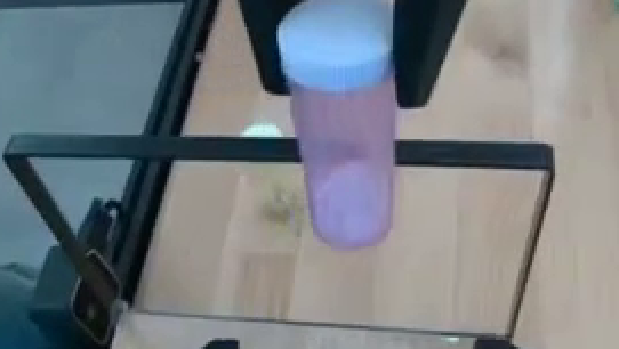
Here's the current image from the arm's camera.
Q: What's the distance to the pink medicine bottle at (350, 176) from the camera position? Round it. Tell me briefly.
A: Estimated at 7 inches.
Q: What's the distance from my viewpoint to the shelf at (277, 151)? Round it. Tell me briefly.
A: 10 inches.
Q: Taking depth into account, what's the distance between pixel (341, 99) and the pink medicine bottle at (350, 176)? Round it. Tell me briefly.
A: 1 inch or so.
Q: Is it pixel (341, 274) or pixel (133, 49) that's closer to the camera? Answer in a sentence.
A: Pixel (341, 274) is the nearer one.
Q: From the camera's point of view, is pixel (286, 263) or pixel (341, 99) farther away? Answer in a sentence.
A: The farther one is pixel (286, 263).
